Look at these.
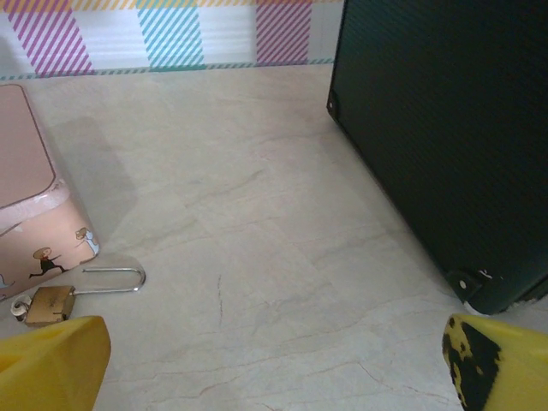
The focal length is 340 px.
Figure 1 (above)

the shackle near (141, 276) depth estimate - 0.28 m
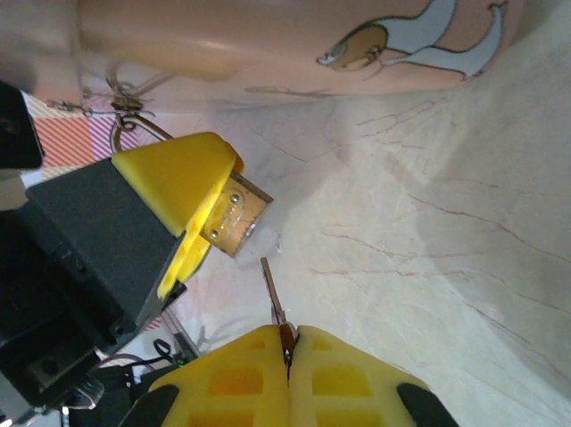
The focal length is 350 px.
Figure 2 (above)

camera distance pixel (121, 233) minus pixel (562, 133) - 0.05 m
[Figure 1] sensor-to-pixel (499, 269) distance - 0.22 m
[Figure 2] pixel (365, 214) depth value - 0.12 m
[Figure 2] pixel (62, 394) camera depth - 0.12 m
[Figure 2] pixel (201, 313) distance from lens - 0.38 m
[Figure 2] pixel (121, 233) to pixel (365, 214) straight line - 0.08 m
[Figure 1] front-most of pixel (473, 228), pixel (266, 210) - pixel (473, 228)
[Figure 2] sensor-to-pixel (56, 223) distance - 0.12 m
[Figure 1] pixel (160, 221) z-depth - 0.32 m
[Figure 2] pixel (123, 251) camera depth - 0.12 m
